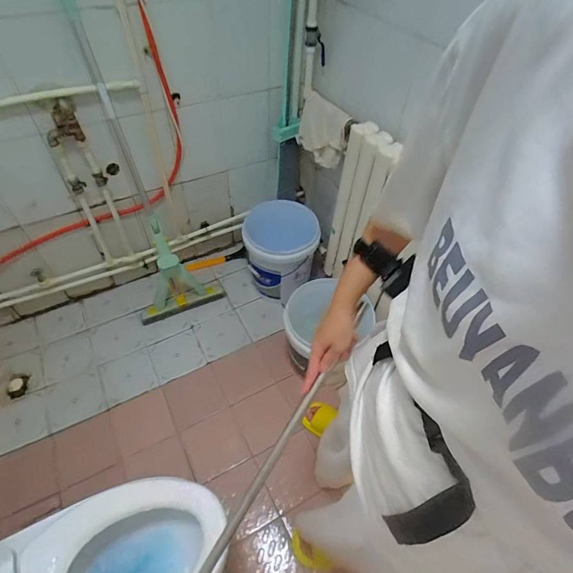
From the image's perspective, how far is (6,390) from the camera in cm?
130.7

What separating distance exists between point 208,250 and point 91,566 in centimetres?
119.9

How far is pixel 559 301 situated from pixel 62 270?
1578 mm

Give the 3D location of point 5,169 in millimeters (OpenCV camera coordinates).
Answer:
(-812, -338, 1058)

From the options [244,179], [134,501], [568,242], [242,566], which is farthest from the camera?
[244,179]

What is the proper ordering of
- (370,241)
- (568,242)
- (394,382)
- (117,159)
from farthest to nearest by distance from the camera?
(117,159), (370,241), (394,382), (568,242)

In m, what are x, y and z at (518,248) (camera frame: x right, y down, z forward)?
(0.138, -0.023, 0.218)

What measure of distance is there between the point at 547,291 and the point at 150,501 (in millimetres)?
923

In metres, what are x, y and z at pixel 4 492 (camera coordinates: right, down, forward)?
(-0.860, 0.628, 1.116)

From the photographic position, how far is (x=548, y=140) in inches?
8.25

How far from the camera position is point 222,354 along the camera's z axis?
148.3 centimetres

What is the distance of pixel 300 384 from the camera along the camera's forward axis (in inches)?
56.77

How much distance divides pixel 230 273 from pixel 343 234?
606 mm

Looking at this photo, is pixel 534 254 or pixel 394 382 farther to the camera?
pixel 394 382

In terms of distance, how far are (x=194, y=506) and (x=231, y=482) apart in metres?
0.399

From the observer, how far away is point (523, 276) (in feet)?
0.708

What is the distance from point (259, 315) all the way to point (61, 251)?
0.793m

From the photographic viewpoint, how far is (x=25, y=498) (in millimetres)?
1122

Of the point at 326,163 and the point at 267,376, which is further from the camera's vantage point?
the point at 267,376

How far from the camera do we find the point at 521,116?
224 mm

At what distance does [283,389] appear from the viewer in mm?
1421

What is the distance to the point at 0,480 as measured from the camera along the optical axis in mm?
1141

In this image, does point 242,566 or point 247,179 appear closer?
point 242,566
